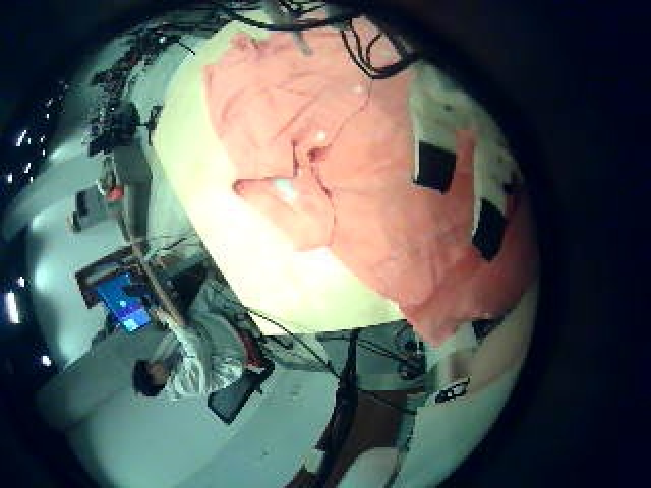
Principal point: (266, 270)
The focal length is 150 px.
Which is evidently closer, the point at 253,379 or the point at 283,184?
the point at 283,184

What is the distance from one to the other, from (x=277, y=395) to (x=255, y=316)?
1.68 meters

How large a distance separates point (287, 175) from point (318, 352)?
1.75m

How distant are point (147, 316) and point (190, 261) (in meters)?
1.16

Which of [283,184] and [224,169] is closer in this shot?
[283,184]

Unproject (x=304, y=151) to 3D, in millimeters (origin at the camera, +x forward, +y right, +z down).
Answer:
(156, 47, -150)

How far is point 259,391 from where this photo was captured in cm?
101.1

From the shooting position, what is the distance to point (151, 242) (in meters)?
3.15

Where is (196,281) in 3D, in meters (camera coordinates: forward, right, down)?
(1.586, -0.771, 0.122)

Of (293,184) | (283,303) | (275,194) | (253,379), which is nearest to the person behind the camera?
(293,184)

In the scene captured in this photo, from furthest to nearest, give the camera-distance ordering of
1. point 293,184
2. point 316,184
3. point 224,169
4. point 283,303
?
point 283,303 > point 224,169 > point 293,184 > point 316,184

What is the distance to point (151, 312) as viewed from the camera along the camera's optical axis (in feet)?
5.47

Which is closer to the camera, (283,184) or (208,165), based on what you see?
(283,184)

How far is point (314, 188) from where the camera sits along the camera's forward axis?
0.18 metres

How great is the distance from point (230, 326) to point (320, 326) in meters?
0.95

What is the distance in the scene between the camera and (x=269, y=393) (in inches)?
59.65

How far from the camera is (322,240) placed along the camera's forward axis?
19.8 cm

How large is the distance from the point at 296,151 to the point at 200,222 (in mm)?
293

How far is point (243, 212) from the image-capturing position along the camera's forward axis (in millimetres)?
274

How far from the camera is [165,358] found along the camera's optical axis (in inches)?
36.34

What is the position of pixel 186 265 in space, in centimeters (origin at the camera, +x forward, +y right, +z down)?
(104.9, -59.3, -3.9)

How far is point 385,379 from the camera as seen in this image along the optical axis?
95.6cm

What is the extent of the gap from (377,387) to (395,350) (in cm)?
113.2
